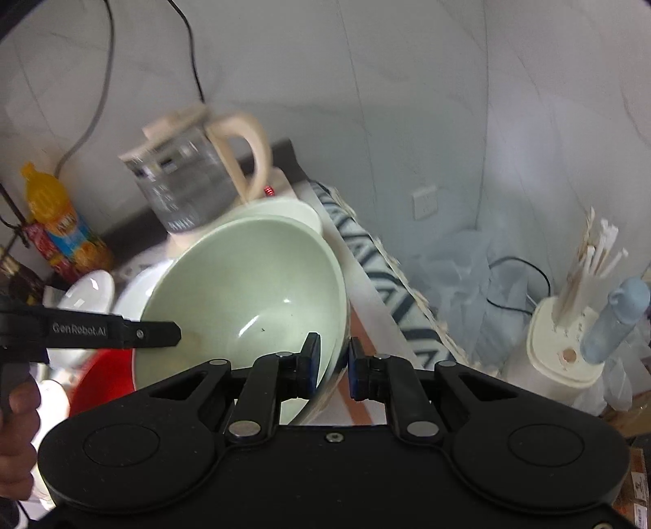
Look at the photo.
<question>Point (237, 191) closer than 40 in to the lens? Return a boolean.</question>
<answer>true</answer>
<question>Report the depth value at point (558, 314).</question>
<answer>19.2 in</answer>
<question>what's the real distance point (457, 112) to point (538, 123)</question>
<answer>8.7 in</answer>
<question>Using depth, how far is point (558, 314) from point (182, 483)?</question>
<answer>26.0 in</answer>
